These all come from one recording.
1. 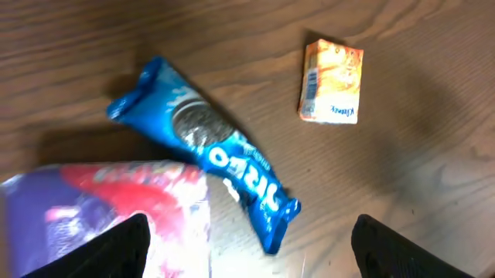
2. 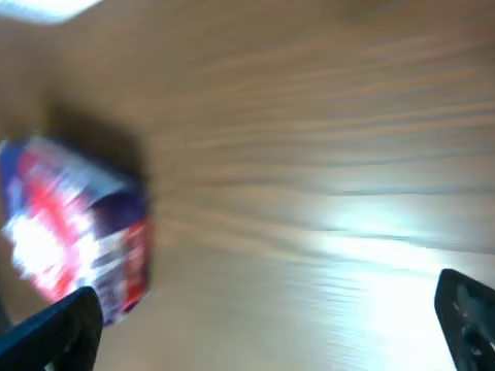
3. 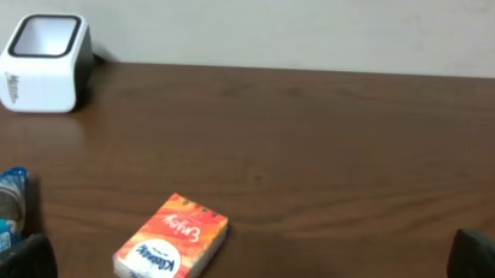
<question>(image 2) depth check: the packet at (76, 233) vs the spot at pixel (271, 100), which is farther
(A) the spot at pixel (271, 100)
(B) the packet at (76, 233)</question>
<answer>(B)</answer>
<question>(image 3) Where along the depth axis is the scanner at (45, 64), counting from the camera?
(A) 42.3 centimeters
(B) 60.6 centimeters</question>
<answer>(A)</answer>
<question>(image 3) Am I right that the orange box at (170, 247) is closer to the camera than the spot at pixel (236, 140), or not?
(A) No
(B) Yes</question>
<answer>(B)</answer>
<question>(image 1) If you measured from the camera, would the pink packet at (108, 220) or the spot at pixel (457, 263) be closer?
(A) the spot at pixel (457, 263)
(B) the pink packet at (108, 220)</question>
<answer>(B)</answer>
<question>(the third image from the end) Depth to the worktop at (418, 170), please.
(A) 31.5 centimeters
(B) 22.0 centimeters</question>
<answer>(A)</answer>
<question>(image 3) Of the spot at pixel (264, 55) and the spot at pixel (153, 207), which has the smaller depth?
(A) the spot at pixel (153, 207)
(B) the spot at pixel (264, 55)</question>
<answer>(A)</answer>
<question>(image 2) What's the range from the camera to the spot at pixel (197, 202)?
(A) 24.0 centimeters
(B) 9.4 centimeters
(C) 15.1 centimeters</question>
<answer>(A)</answer>
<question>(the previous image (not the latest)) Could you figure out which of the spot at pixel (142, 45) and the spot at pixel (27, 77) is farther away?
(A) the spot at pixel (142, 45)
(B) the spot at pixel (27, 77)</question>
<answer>(B)</answer>
